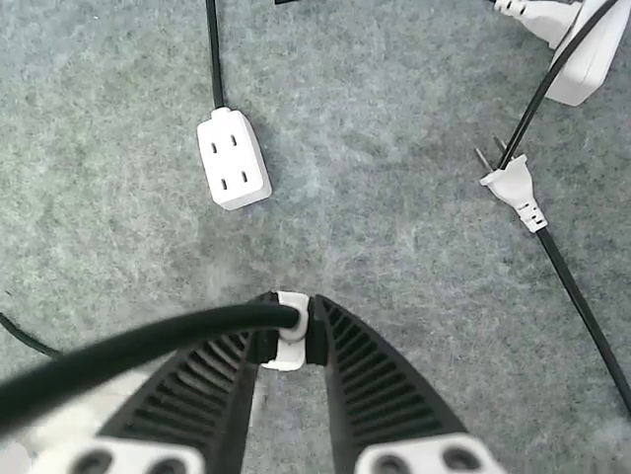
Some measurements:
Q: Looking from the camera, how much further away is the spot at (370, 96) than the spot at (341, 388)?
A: about 155 mm
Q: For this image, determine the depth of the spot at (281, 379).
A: about 254 mm
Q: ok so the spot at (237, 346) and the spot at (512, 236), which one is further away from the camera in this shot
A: the spot at (512, 236)
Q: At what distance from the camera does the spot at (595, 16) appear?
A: about 210 mm
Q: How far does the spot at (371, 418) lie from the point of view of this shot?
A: about 87 mm
